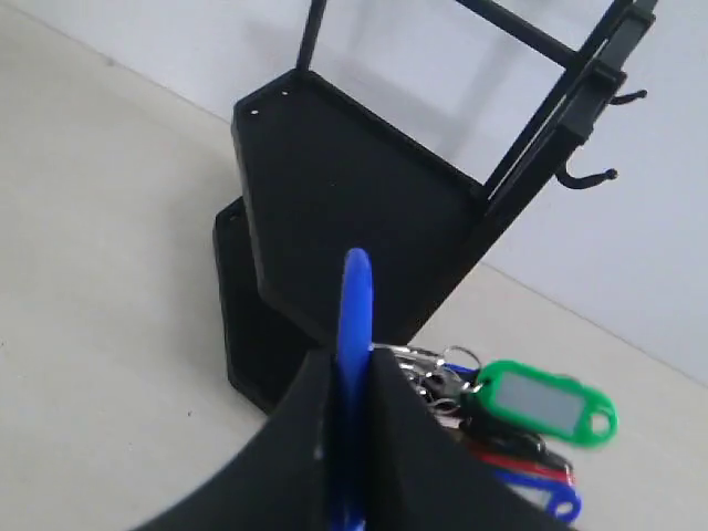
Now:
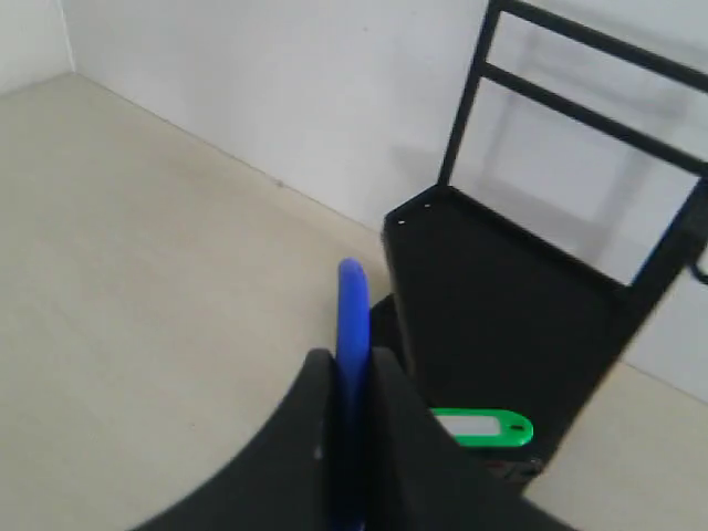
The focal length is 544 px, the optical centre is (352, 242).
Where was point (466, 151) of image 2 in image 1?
[327, 30]
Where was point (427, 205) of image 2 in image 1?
[284, 92]
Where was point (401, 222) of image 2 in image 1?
[254, 112]
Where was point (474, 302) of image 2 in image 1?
[333, 204]
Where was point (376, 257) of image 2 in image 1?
[226, 152]
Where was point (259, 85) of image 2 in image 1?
out of view
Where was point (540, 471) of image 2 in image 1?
hidden
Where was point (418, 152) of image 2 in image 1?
[274, 29]
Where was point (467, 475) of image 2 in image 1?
on the gripper
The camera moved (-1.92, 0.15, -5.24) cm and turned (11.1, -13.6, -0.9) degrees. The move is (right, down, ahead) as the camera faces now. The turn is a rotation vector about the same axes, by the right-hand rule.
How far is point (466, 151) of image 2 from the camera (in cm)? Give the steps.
Same point in image 1: (327, 30)
Lens distortion: small
With the camera's turn undone = (327, 30) rotated by (-11.1, 13.6, 0.9) degrees = (458, 143)
Parallax in x = 458 - 466 = -8 px, too small to triangulate
Depth by eye: about 67.0 cm
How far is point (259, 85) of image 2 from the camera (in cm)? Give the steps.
Same point in image 1: out of view, so can't triangulate
Depth by eye: about 80.4 cm
